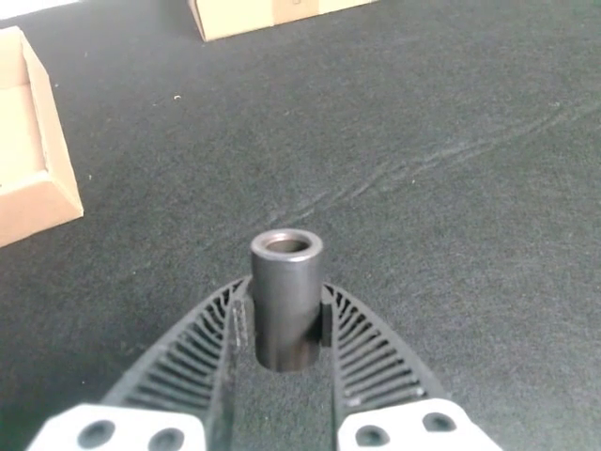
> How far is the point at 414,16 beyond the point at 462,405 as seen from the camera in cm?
17.1 cm.
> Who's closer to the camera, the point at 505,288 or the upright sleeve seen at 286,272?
Should be the upright sleeve seen at 286,272.
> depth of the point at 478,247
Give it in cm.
25.0 cm from the camera.
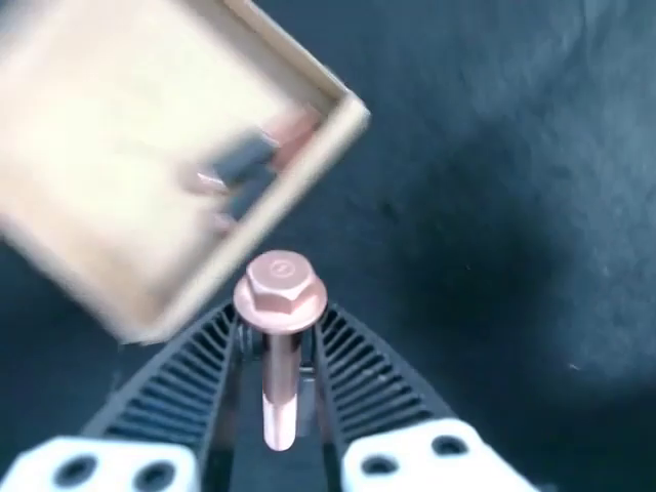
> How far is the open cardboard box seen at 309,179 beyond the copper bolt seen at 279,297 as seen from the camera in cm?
15.9 cm.
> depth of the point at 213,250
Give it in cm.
28.1 cm from the camera.
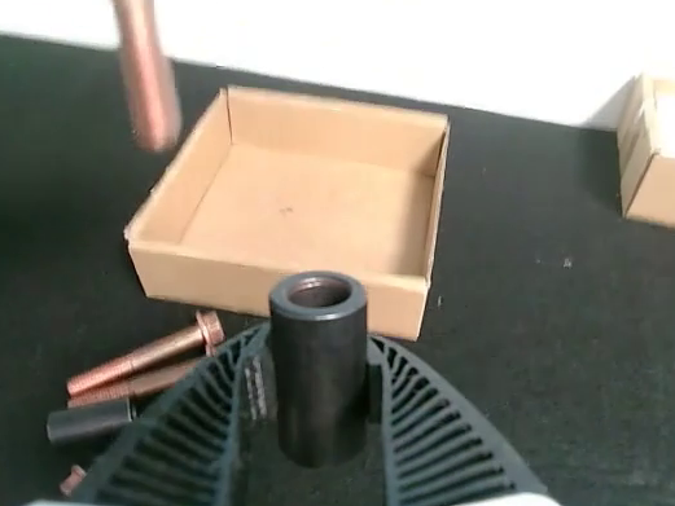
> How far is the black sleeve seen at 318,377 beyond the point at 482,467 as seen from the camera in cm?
3.0 cm.
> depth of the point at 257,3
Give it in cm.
47.0 cm from the camera.
